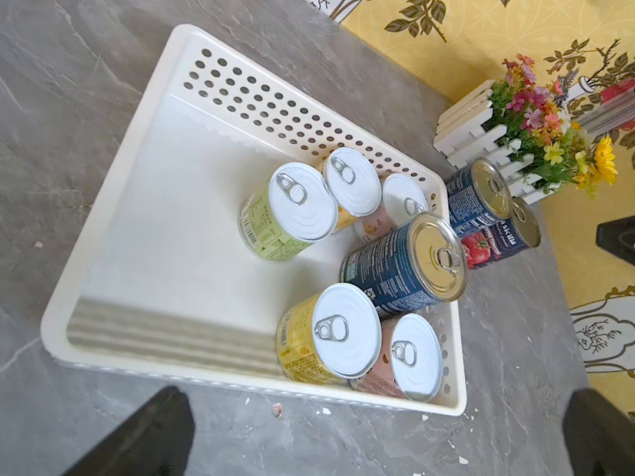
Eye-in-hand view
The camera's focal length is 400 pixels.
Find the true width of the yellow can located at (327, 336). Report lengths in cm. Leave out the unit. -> 9.4
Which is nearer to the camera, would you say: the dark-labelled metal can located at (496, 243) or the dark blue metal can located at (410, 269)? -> dark blue metal can
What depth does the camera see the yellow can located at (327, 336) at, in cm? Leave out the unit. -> 33.3
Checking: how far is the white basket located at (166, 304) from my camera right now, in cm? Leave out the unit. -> 31.6
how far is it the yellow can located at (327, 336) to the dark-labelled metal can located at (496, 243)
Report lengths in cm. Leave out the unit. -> 31.7
